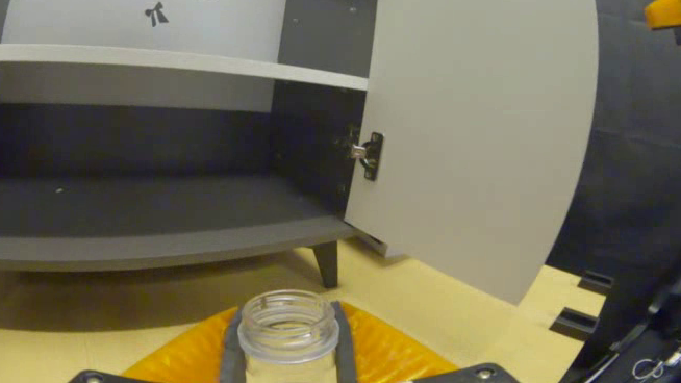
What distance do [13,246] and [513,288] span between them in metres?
0.474

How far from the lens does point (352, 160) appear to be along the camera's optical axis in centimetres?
42.5

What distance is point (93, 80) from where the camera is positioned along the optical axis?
0.363 m

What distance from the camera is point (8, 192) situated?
26.5 centimetres

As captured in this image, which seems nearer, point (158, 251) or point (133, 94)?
point (158, 251)

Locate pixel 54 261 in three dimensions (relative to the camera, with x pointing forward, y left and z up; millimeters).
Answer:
(209, 244, -86)

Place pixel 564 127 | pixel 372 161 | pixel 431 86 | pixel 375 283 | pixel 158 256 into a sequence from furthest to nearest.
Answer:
pixel 375 283 > pixel 372 161 > pixel 431 86 > pixel 158 256 > pixel 564 127

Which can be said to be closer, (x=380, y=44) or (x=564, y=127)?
(x=564, y=127)

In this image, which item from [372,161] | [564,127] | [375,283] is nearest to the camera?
[564,127]

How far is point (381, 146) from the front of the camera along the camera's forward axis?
1.268 feet

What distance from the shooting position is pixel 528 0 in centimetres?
22.1

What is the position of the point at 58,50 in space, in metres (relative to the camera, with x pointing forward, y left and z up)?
(0.157, 0.205, 0.111)

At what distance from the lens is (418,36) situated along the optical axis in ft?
1.061

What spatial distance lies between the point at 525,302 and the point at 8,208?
30.37 inches

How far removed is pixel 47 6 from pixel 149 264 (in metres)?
0.465

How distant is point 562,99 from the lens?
8.90 inches

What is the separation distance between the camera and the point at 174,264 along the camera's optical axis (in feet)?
0.930

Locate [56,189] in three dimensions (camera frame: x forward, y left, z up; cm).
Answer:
(31.7, 36.2, -1.5)

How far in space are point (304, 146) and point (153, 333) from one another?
36.7cm

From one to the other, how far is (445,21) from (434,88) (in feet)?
0.274

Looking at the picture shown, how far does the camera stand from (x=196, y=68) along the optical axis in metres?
0.233

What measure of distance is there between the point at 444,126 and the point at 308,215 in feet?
0.687

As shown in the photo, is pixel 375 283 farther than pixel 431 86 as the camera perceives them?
Yes
